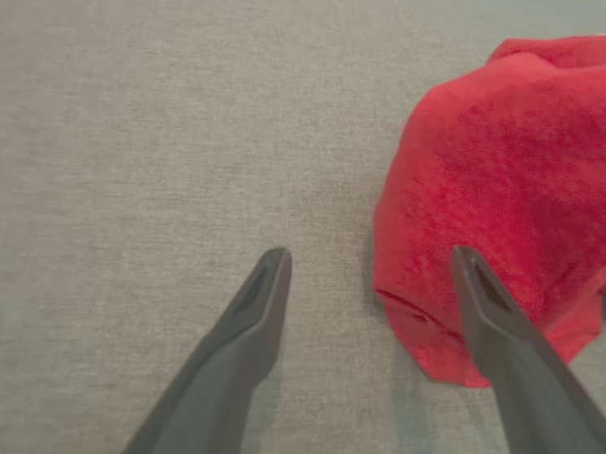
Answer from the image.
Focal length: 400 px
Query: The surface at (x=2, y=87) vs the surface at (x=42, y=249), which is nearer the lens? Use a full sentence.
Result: Looking at the surface at (x=2, y=87) and the surface at (x=42, y=249), the camera sits closer to the surface at (x=42, y=249).
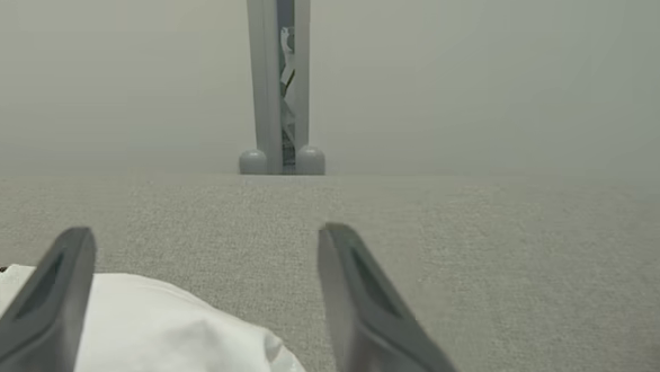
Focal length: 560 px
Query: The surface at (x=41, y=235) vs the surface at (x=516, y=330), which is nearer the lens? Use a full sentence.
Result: Looking at the surface at (x=41, y=235) and the surface at (x=516, y=330), the camera sits closer to the surface at (x=516, y=330).
